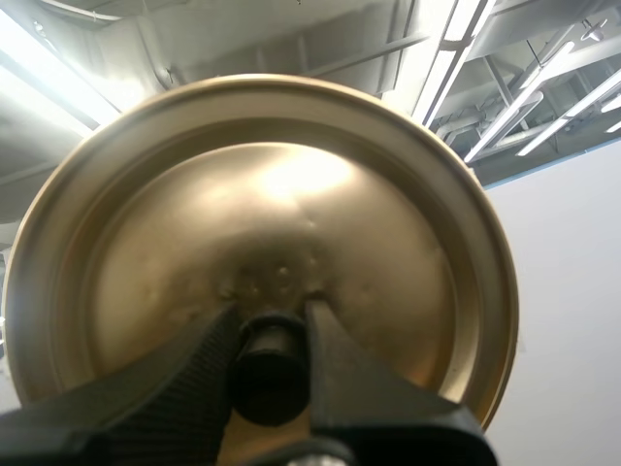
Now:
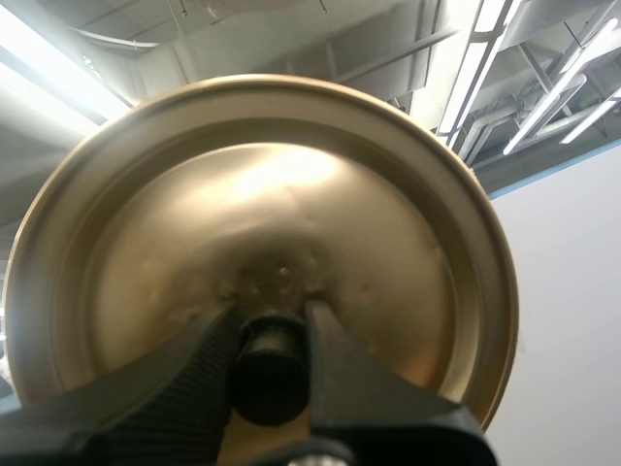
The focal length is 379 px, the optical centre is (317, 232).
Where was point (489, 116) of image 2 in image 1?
[453, 123]
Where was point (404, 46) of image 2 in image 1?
[375, 46]
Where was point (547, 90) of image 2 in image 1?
[508, 104]
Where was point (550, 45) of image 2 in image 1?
[513, 60]
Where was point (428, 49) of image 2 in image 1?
[399, 52]
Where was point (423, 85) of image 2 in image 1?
[392, 88]
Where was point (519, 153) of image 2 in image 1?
[479, 162]
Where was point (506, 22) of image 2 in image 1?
[474, 34]
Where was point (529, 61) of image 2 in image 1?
[493, 74]
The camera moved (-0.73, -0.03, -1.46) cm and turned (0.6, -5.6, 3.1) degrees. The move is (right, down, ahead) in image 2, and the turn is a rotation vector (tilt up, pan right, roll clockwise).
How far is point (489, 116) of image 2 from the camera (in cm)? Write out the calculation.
Match in image 1: (453, 123)
Lens distortion: small
Without the rotation = (453, 123) rotated by (-0.6, 5.6, -3.1) degrees = (490, 114)
Shift in y = 114 − 116 = -2 px, too small to triangulate
Depth by eye ≈ 440.7 cm
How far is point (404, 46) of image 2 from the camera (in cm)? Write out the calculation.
Match in image 1: (375, 46)
Lens distortion: small
Without the rotation = (375, 46) rotated by (-0.6, 5.6, -3.1) degrees = (403, 44)
Shift in y = 44 − 46 = -2 px, too small to triangulate
Depth by eye ≈ 209.7 cm
